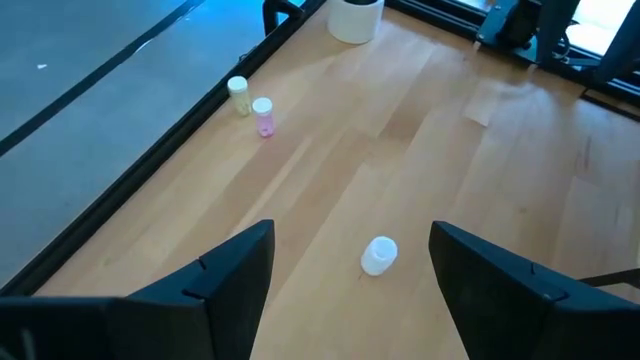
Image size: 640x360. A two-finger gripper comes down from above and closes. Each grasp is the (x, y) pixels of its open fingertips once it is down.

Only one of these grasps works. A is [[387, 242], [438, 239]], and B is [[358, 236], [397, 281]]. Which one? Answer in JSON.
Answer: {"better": "B", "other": "finger_hits_object"}

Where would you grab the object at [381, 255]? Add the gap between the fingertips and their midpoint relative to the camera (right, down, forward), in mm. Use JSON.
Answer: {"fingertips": [[360, 243], [396, 271]], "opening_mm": 52, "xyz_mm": [65, 87, 380]}

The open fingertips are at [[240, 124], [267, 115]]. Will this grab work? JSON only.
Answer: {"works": false, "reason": "finger_hits_object"}

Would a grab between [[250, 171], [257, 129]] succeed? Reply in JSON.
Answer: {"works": false, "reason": "misses"}

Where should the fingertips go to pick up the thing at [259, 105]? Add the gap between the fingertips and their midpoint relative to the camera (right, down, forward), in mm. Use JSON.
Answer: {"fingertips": [[248, 121], [280, 117]], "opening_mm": 46, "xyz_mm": [-85, -92, 468]}

